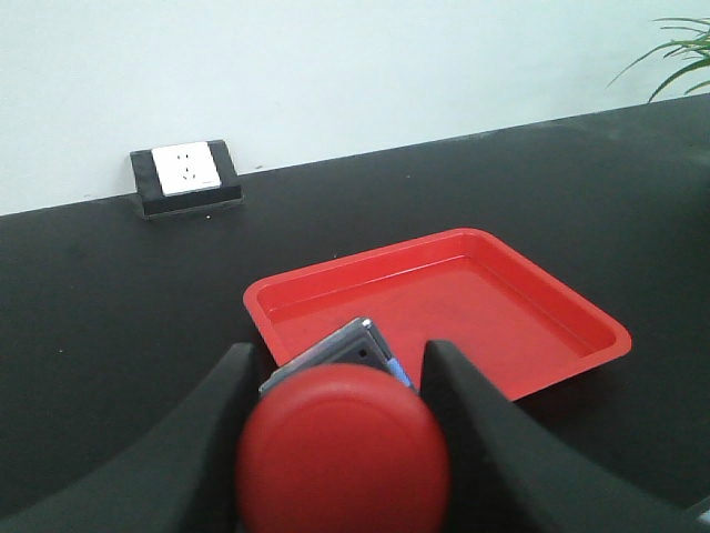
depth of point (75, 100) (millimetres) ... 784
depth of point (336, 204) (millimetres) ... 848
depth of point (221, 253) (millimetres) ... 726
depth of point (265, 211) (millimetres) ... 828
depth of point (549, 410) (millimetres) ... 498
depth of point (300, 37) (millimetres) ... 875
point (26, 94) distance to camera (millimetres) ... 754
